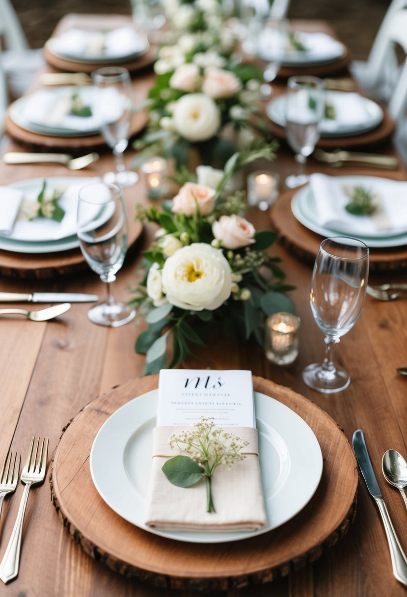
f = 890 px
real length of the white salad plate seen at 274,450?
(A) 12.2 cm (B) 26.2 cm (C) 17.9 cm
(B)
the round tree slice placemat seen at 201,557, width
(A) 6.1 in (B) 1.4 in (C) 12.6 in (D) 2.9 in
(C)
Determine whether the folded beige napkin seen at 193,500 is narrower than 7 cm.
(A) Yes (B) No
(B)
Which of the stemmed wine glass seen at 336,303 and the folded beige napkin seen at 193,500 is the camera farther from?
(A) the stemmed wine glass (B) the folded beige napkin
(A)
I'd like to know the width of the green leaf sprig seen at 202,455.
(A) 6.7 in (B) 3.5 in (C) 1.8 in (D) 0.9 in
(B)
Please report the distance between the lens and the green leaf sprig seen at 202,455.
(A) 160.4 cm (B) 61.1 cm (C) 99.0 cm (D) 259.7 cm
(C)
